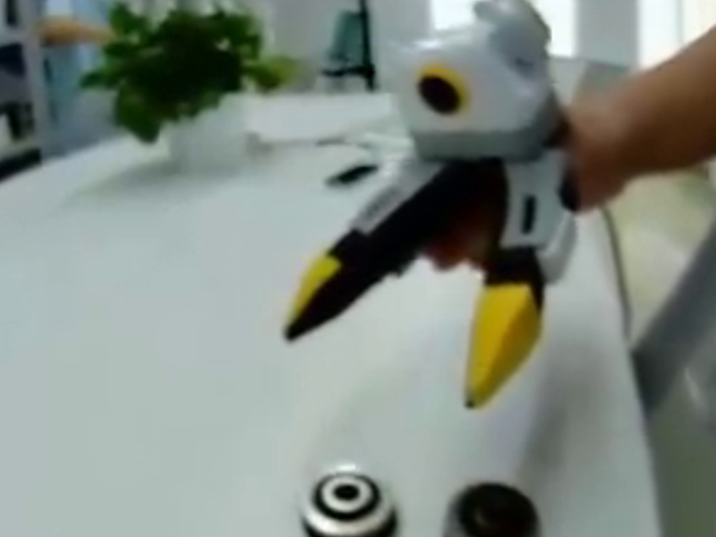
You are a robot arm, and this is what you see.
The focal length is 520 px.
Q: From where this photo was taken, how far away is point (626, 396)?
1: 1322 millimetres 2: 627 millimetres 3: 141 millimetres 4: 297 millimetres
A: 4
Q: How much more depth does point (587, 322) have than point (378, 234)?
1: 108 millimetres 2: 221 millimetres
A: 1
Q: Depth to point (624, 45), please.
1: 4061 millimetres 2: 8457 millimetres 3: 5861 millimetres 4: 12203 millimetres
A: 1
